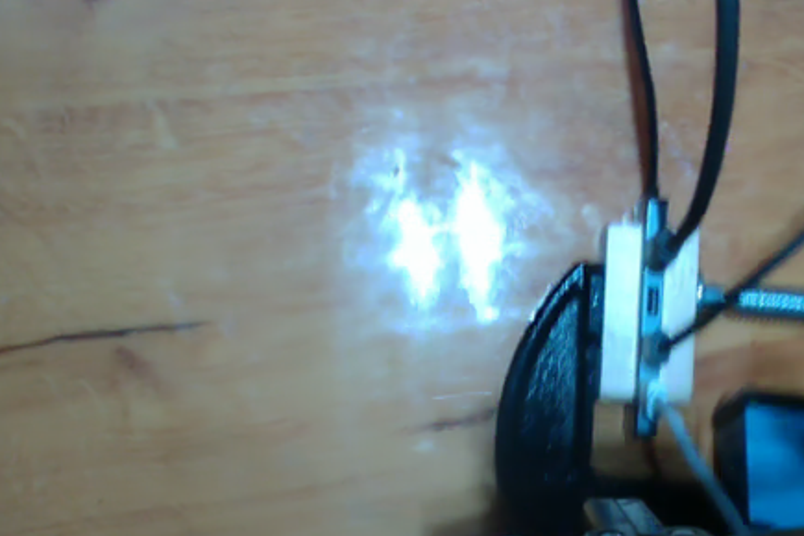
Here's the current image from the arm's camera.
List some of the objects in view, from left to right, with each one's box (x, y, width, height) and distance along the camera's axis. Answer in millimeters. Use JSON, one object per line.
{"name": "white plastic block", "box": [599, 224, 44, 179], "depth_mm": 351}
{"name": "white plastic block", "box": [658, 231, 41, 174], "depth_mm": 348}

